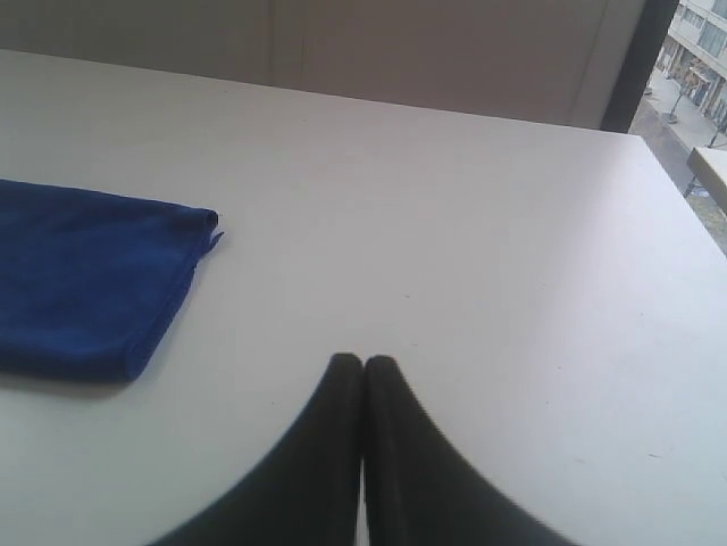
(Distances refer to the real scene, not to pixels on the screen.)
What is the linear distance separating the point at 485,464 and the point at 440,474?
23.4cm

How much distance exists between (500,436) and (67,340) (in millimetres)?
242

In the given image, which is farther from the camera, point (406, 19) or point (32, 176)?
point (406, 19)

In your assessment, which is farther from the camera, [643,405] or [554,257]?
[554,257]

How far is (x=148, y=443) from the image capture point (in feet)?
0.92

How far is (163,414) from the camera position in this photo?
29.4 cm

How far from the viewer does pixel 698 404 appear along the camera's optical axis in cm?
33.8

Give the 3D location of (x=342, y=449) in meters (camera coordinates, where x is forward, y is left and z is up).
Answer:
(0.081, 0.003, -0.029)

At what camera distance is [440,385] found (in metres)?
0.33

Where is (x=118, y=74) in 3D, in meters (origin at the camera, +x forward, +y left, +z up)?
(0.694, 0.299, 0.216)

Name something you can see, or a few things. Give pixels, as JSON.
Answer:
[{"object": "loose thread", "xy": [216, 239]}]

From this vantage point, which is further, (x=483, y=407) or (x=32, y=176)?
(x=32, y=176)

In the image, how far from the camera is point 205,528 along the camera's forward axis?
60 millimetres

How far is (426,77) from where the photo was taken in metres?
0.80

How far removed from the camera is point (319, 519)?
0.205ft

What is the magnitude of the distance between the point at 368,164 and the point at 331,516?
510 millimetres

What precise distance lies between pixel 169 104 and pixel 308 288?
359mm

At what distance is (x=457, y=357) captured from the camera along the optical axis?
0.35 m
